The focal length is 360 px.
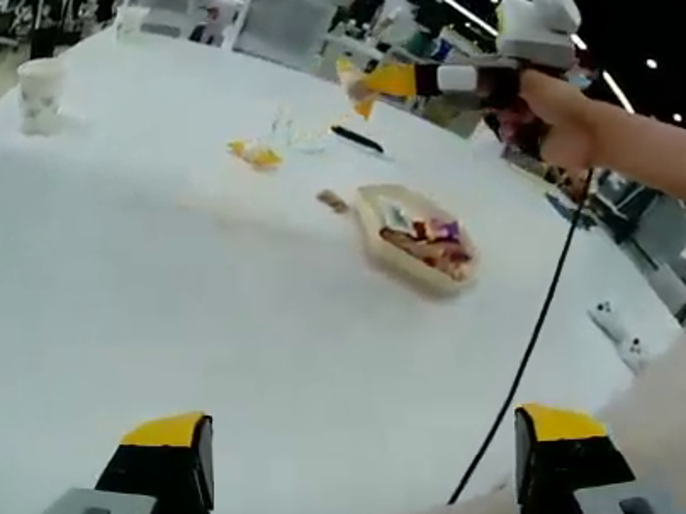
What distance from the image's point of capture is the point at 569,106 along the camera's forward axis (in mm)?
229

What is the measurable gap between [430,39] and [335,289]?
4264 mm

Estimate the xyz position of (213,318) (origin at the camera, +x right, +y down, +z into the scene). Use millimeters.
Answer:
(-107, 51, 281)

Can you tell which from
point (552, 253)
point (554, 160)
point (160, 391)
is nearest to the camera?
point (160, 391)

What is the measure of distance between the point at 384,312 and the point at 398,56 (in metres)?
3.130

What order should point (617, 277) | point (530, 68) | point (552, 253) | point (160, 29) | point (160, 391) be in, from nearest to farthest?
point (160, 391)
point (530, 68)
point (552, 253)
point (617, 277)
point (160, 29)

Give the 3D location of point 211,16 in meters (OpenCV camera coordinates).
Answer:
(-0.764, -1.356, 1.609)

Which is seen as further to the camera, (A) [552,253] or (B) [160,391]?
(A) [552,253]

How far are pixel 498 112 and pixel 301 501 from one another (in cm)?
35.5

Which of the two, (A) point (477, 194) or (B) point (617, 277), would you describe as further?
(B) point (617, 277)

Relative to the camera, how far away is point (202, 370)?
242mm

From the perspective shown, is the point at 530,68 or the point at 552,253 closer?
the point at 530,68

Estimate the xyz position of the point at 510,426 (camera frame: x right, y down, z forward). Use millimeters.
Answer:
(175, 182, 323)

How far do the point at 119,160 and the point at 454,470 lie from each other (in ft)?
1.592

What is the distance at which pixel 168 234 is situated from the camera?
1.056ft

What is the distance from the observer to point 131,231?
0.302 meters

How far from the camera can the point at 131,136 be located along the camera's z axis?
1.344 feet

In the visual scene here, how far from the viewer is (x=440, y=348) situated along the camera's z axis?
14.64 inches

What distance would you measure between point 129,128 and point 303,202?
10.91 inches

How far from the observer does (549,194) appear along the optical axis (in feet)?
4.760

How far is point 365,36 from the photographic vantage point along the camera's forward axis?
3553 millimetres

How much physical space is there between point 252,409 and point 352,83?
28.2cm

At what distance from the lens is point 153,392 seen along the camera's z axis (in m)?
0.210
